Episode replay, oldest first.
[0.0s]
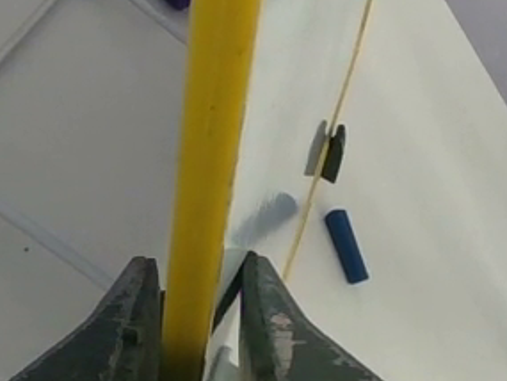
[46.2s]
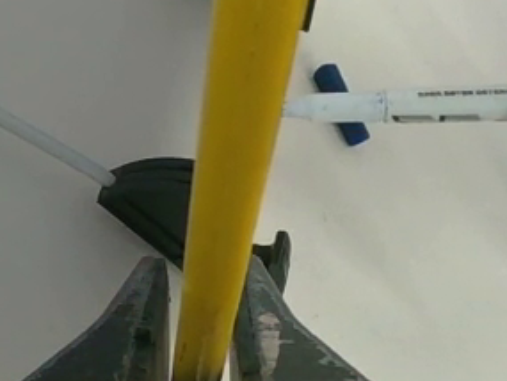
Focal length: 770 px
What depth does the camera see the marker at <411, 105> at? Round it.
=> 22 cm.
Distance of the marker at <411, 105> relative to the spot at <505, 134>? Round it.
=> 35 cm.
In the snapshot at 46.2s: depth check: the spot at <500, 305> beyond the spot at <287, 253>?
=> Yes.
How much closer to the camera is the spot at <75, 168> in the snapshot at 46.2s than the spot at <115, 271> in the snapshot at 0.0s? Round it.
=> 6 cm.
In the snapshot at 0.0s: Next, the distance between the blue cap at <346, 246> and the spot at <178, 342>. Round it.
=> 33 cm.
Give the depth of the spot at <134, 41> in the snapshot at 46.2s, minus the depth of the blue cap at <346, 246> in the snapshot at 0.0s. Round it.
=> -13 cm.
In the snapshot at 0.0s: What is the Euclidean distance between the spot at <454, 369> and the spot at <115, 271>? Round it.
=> 26 cm.
